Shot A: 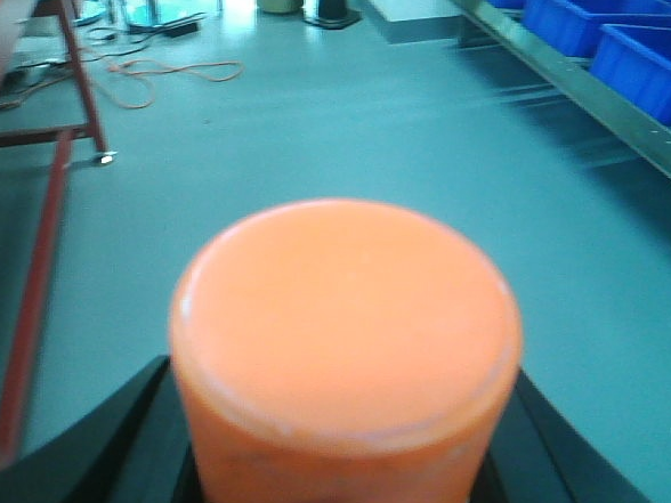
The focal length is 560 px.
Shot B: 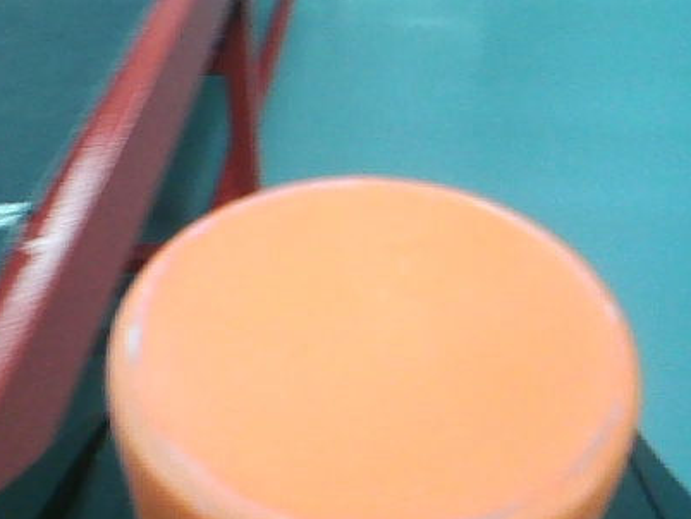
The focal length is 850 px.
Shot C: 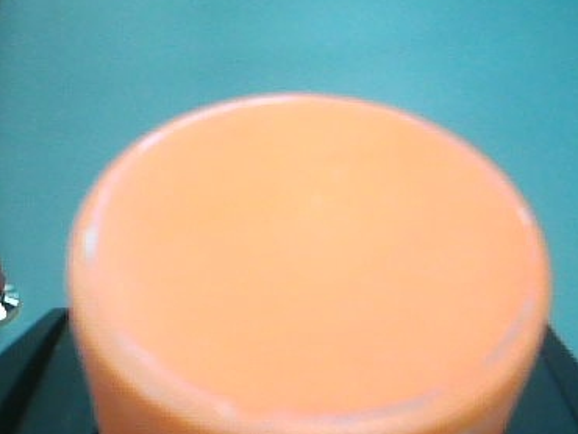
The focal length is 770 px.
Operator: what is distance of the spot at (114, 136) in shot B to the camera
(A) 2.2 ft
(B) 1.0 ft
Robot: (A) 2.2 ft
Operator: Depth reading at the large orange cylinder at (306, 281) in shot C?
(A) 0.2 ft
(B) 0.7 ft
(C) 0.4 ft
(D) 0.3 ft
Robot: (D) 0.3 ft
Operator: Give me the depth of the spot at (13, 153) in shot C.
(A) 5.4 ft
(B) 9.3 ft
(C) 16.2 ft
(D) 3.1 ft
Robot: (A) 5.4 ft
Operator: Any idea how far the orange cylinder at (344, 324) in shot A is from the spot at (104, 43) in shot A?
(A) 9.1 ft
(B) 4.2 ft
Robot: (A) 9.1 ft
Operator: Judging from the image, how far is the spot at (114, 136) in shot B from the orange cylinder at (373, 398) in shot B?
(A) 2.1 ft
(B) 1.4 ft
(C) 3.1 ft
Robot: (A) 2.1 ft
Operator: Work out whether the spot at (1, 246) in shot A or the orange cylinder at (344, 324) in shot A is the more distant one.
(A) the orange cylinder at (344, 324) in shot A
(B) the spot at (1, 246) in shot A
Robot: (B) the spot at (1, 246) in shot A
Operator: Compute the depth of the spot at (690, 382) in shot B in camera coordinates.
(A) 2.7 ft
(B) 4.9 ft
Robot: (B) 4.9 ft
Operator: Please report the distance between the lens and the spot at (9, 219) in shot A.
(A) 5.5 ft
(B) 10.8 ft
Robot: (A) 5.5 ft
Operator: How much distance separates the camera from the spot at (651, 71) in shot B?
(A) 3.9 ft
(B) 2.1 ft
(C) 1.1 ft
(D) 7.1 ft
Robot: (D) 7.1 ft
